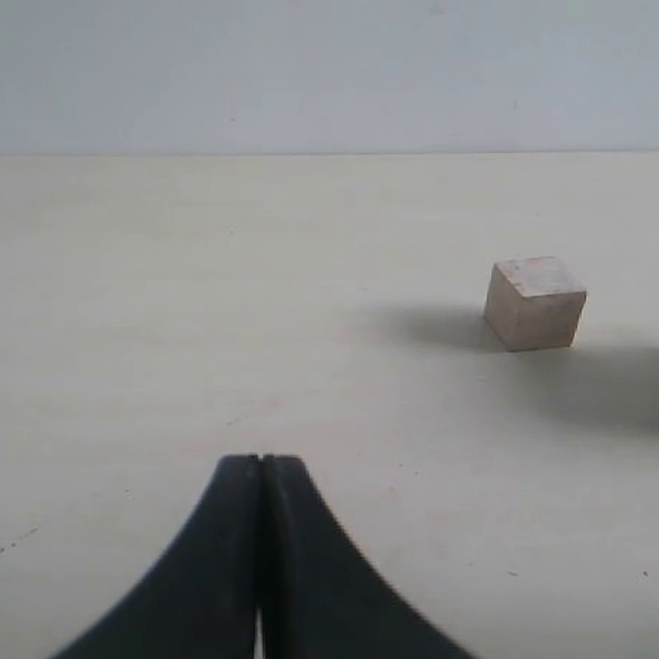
Q: If the image were cropped to keep only x >= width / 2, would the tiny pale wood cube at x=535, y=299 be cut out?
A: No
Q: Which way should the wrist camera pan, right or left, to bring the tiny pale wood cube at x=535, y=299 to the middle of the image?
A: Right
